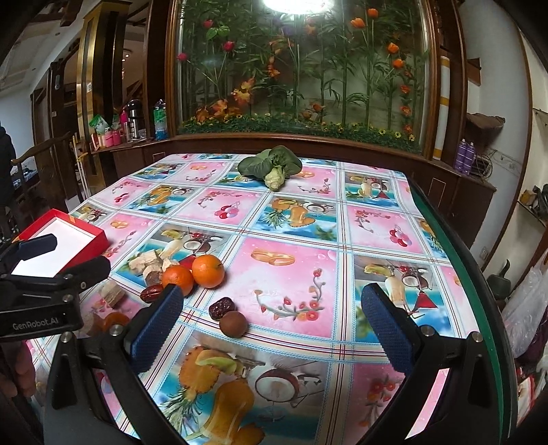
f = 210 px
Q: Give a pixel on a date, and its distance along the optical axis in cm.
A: [221, 307], 17 cm
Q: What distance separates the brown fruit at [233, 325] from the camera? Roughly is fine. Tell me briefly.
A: Approximately 15 cm.
